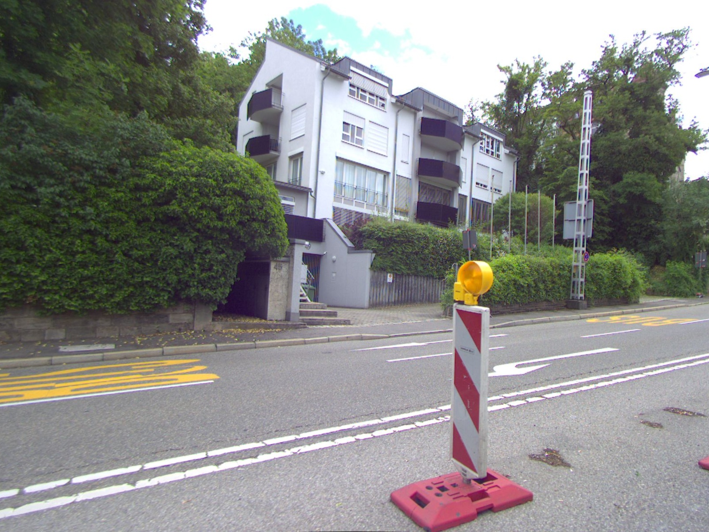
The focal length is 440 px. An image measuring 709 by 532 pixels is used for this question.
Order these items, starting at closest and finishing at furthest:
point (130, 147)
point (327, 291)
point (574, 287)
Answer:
point (130, 147), point (574, 287), point (327, 291)

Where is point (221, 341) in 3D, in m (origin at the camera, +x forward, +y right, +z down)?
(9.16, -2.80, 1.52)

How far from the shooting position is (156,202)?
9475mm

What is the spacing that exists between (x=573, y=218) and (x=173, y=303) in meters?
16.8

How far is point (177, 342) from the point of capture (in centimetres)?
883

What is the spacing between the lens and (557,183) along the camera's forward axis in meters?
36.5

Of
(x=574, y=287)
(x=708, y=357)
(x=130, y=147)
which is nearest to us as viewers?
(x=708, y=357)

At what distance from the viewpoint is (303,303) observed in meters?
14.2

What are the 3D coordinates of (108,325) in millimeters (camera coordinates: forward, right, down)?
(9457, -5335, 1235)

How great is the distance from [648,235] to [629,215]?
2043 millimetres

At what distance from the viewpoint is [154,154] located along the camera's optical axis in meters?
9.30

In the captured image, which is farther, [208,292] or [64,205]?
[208,292]

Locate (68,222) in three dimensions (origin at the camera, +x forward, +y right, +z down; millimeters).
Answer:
(8577, -5612, -808)

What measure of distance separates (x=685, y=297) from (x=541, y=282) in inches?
553

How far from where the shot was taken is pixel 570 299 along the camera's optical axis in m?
18.6

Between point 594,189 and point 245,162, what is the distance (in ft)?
103

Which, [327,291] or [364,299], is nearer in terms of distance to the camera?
[364,299]

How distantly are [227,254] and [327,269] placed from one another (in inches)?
495

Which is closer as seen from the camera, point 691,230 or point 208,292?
point 208,292

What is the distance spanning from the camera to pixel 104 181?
8.89 m

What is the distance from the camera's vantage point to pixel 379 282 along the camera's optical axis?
68.5 ft

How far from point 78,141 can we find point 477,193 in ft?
102

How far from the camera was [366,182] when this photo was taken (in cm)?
2840
